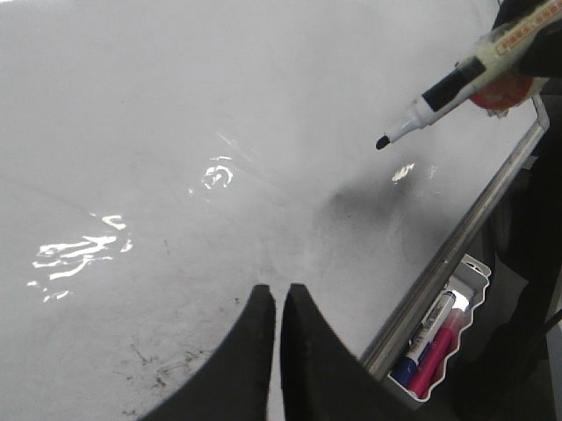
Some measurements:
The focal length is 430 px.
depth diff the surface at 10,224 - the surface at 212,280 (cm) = -4.9
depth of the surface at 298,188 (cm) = 24.3
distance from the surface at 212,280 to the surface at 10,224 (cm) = 8.3
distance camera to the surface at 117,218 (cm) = 17.2
